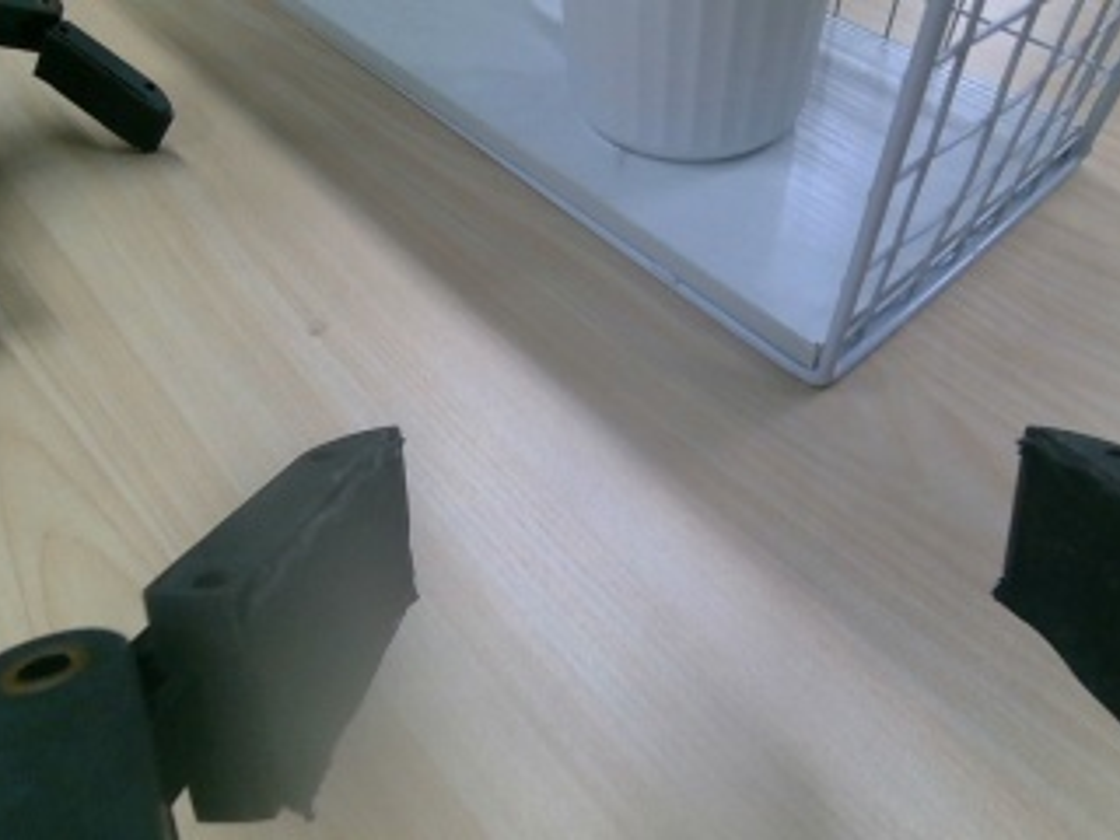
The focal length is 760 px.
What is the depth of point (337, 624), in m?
0.079
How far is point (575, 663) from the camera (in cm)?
16.4
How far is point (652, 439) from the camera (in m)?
0.200
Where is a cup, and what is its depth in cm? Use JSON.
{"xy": [687, 68], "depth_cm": 21.8}
